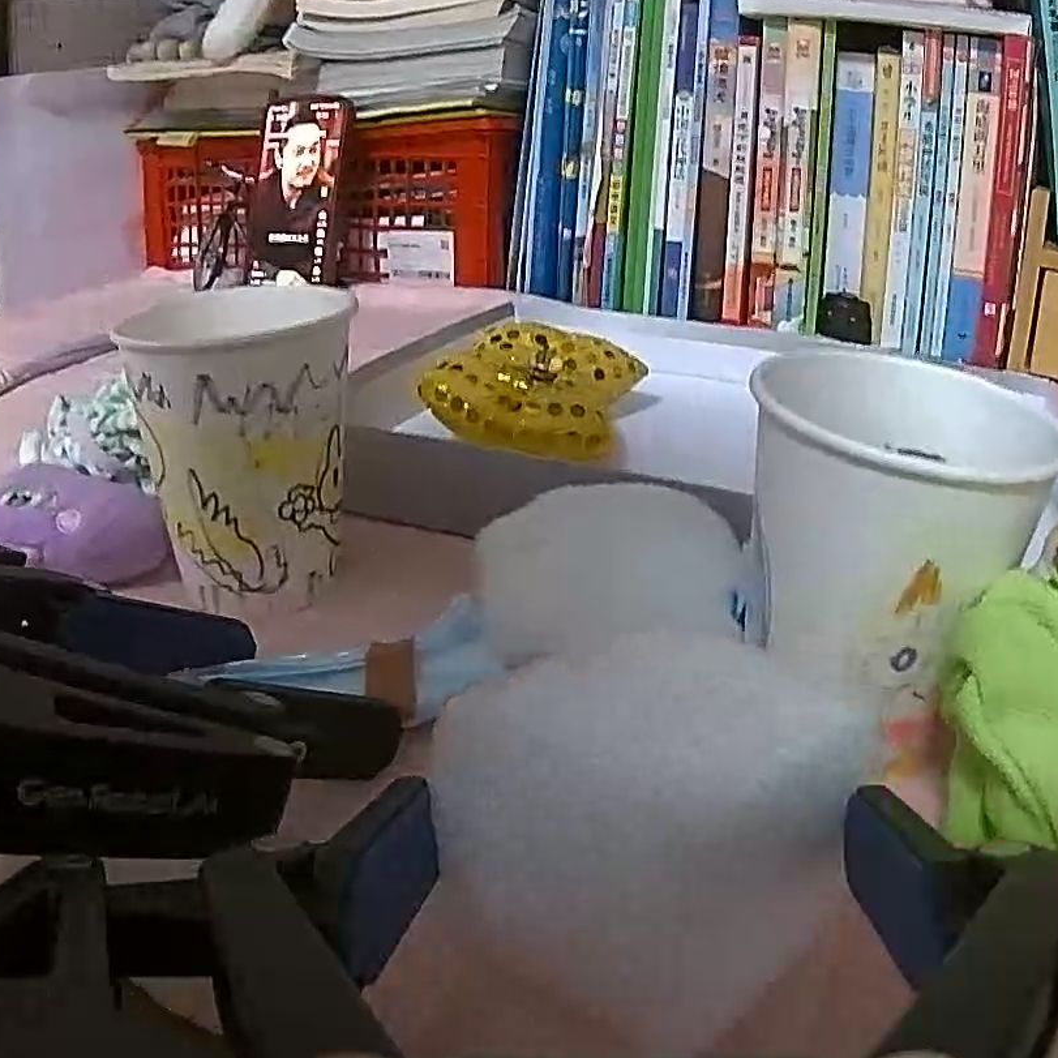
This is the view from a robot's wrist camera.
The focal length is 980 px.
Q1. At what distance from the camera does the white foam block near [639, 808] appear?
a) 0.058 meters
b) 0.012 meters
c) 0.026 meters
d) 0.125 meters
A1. d

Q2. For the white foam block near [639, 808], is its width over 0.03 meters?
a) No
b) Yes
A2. b

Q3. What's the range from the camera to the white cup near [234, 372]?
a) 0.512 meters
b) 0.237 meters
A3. b

